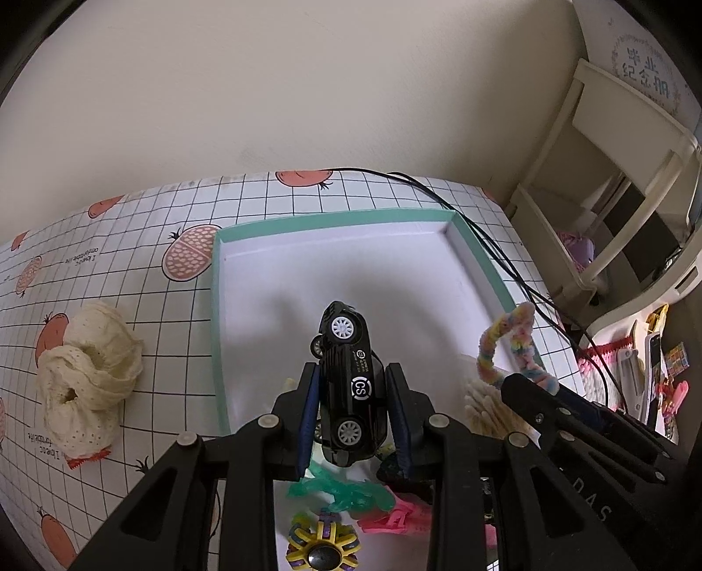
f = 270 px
Distance to point (376, 108) exceeds distance to point (535, 405) by how much? Answer in a sentence.
Answer:
Point (376, 108) is 17.4 centimeters farther back.
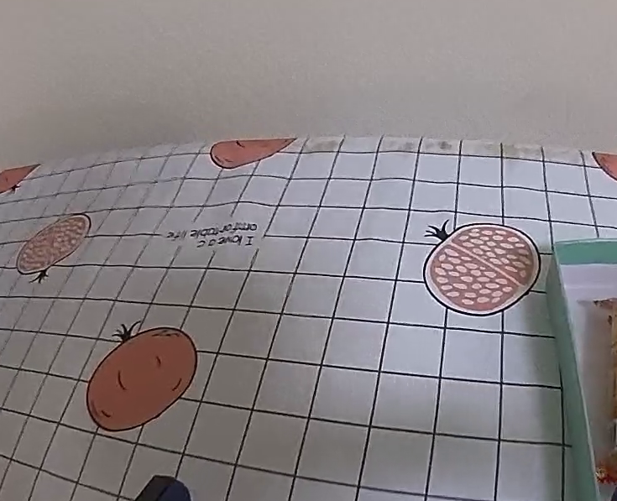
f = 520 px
Distance to point (15, 8) exceeds distance to point (603, 197) by how much? Answer in a sentence.
Answer:
Point (15, 8) is 12.5 centimeters farther back.
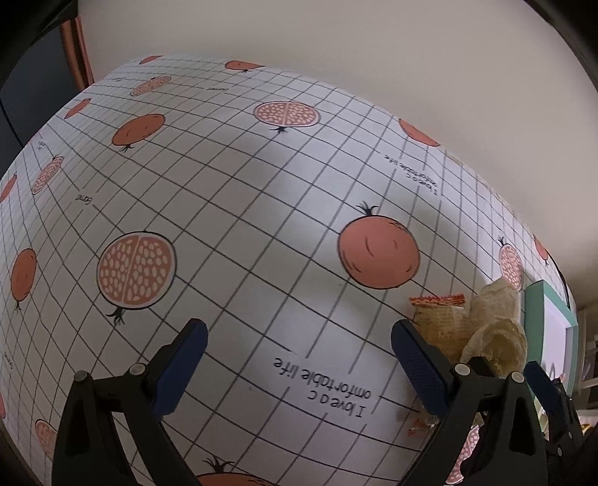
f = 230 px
Distance to point (262, 99) exceeds distance to point (385, 427) by how much? Answer in a sentence.
Answer:
Point (262, 99) is 11.4 centimeters farther back.
